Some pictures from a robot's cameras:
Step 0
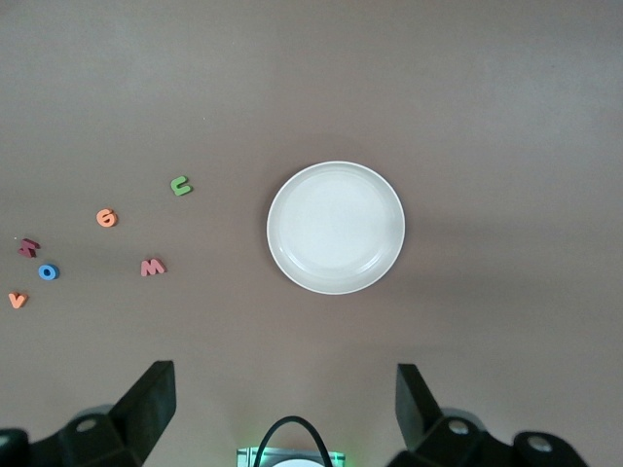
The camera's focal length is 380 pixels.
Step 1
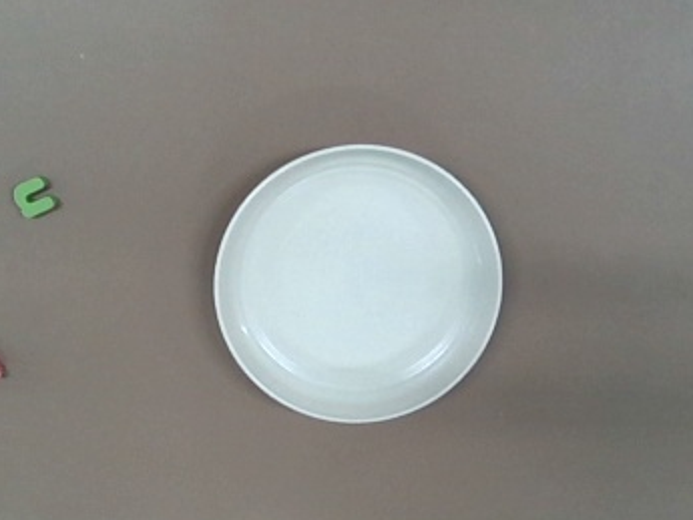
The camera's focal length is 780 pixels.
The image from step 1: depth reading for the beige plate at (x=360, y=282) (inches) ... 21.9
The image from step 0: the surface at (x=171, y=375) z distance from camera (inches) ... 5.9
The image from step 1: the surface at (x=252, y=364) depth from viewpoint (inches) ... 21.7
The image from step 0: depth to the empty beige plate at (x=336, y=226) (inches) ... 22.1
